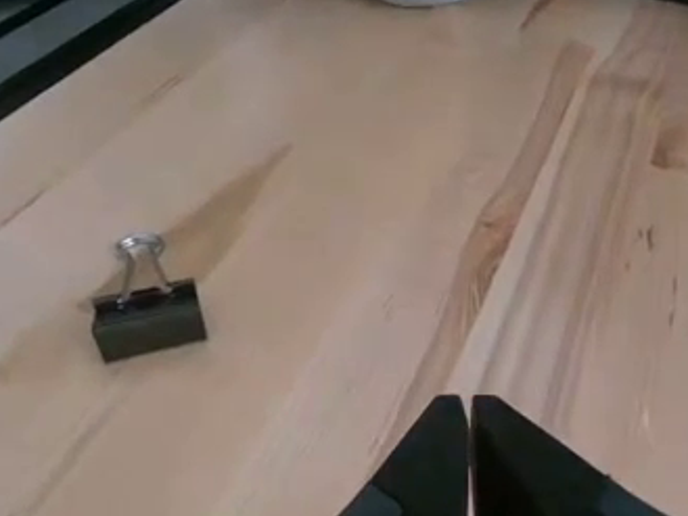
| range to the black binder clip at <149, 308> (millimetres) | 219 |
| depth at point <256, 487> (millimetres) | 185 |
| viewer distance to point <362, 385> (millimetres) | 209 |
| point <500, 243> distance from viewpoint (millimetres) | 254 |
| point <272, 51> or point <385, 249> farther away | point <272, 51> |
